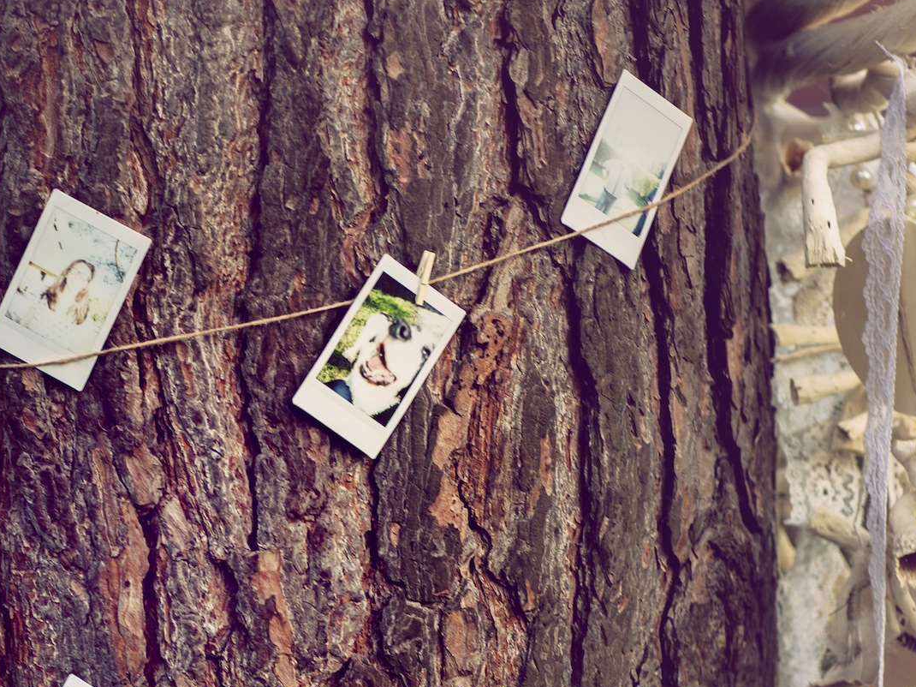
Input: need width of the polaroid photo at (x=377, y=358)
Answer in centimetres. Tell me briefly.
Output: Something like 5.2 centimeters.
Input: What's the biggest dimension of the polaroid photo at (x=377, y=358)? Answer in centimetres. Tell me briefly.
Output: 8.5 centimeters.
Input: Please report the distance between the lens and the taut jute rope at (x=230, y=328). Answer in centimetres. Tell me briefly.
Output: 100.8 centimeters.
